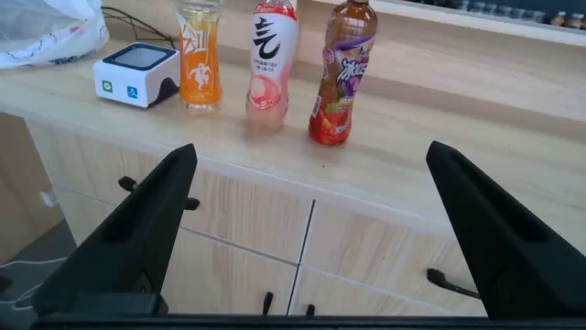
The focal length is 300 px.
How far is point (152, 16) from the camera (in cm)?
82.7
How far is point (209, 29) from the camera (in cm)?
42.3
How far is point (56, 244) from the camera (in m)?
1.342
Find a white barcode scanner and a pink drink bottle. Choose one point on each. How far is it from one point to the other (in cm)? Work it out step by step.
White barcode scanner: at (135, 74), depth ≈ 45.3 cm
Pink drink bottle: at (273, 60), depth ≈ 39.0 cm
Offset across the image ≈ 21.3 cm
Depth offset = 45.3 - 39.0 = 6.3 cm
Distance = √(offset across the image² + depth offset²) = √(21.3² + 6.3²) = 22.2 cm
